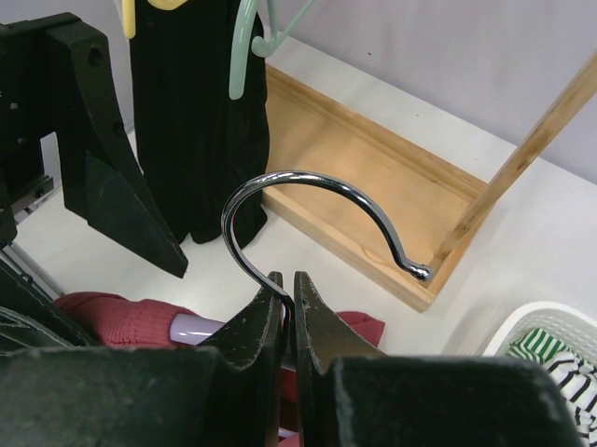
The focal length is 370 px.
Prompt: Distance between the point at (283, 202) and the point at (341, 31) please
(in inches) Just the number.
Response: 17.2

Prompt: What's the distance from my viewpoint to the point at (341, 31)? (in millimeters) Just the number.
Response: 772

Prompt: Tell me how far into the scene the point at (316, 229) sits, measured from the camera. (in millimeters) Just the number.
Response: 573

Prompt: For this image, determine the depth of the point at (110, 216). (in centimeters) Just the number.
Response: 19.1

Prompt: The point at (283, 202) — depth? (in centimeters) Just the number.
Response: 58.6

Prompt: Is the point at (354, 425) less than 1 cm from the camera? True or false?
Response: False.

